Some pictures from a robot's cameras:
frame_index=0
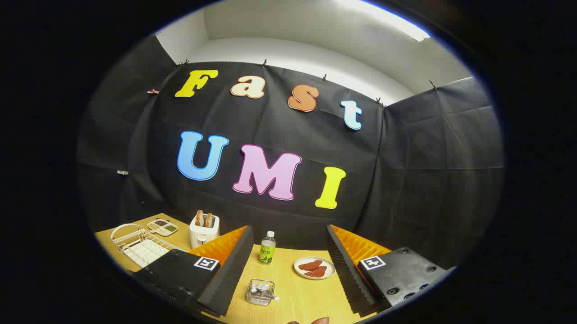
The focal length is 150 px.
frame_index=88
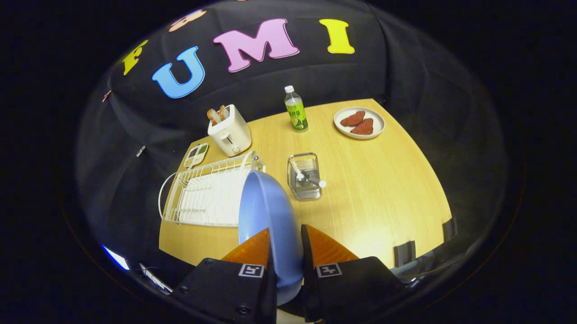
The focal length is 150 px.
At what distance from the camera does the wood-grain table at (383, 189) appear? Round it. 33 centimetres
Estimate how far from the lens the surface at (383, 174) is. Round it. 35 centimetres
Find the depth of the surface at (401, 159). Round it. 36 centimetres
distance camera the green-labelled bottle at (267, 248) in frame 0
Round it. 50 centimetres
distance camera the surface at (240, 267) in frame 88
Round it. 6 centimetres
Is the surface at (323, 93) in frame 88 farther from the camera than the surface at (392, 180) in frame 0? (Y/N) N
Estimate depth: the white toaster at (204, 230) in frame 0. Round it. 45 centimetres
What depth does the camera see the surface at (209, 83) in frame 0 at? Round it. 75 centimetres
